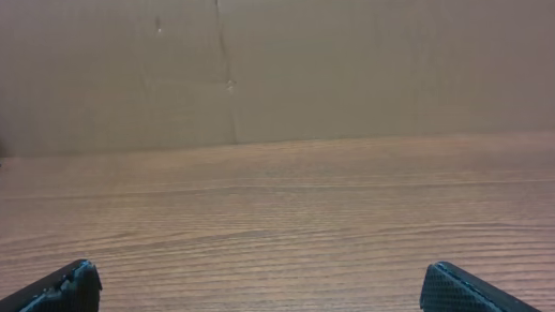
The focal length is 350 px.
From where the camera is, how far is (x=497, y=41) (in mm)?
554

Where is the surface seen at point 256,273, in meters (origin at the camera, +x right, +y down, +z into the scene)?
(-0.022, 0.119, 0.350)

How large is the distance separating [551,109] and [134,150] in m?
0.737

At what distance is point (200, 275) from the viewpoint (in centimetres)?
35.4

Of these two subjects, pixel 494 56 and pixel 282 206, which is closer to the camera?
pixel 282 206

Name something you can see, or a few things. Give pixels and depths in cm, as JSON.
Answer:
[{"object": "brown cardboard wall", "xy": [350, 47], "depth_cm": 56.5}]

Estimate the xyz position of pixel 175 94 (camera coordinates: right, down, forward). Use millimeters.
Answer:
(-182, -108, 607)

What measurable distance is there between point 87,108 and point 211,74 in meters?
0.247

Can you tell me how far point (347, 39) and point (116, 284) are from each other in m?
0.472

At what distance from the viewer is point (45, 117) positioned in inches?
24.87

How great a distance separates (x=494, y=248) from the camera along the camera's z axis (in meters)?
0.358

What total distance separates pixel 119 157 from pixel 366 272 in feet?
1.634

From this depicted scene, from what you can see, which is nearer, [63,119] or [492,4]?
[492,4]

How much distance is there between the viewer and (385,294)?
317mm

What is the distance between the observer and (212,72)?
0.588 meters

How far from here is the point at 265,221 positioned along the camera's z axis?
0.430 metres

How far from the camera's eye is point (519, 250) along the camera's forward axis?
1.163 feet

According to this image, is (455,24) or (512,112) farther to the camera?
(512,112)
